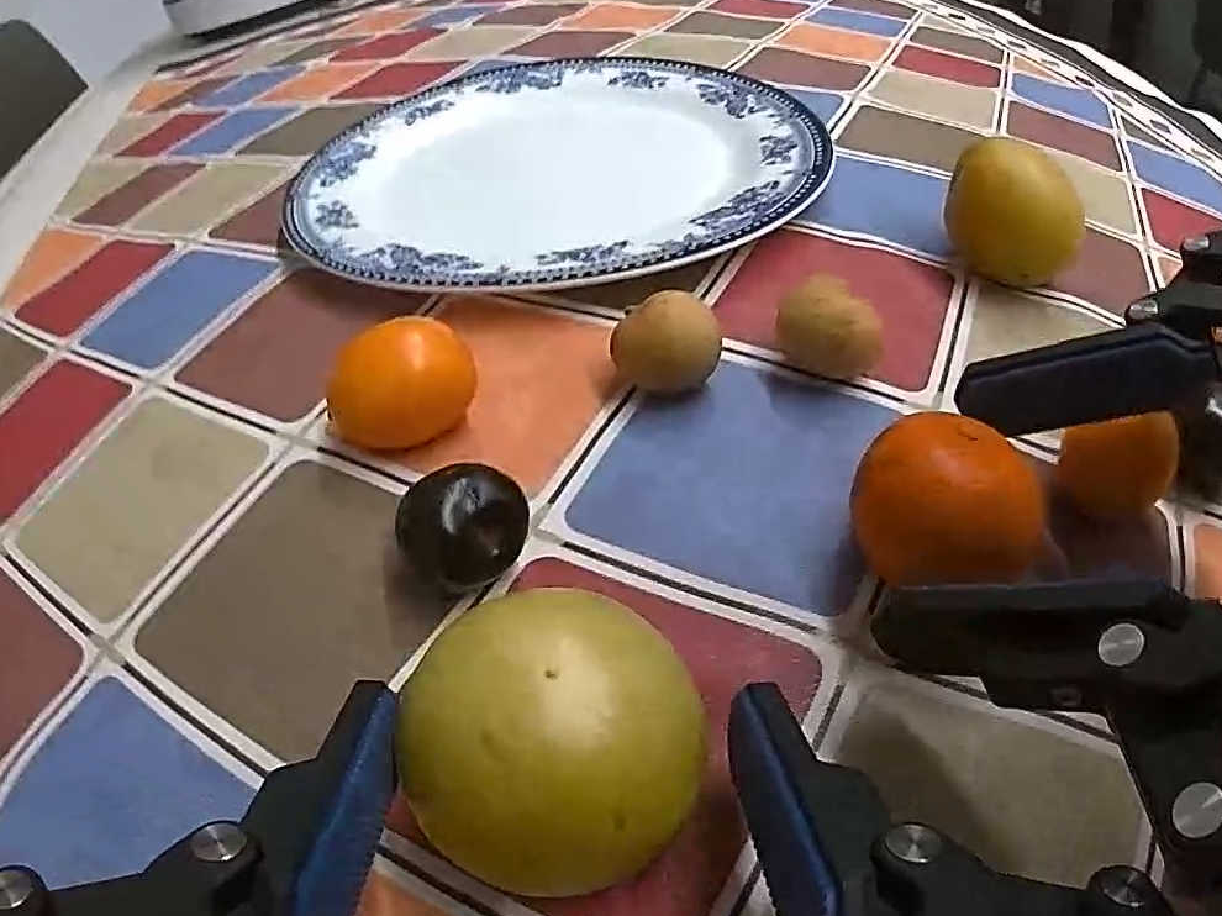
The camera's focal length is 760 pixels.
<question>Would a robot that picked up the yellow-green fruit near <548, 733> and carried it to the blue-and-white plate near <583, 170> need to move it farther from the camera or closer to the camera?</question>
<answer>farther</answer>
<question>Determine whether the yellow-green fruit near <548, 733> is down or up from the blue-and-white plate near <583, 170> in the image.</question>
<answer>down</answer>
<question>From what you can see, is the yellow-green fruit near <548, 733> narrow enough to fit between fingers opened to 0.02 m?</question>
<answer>no</answer>
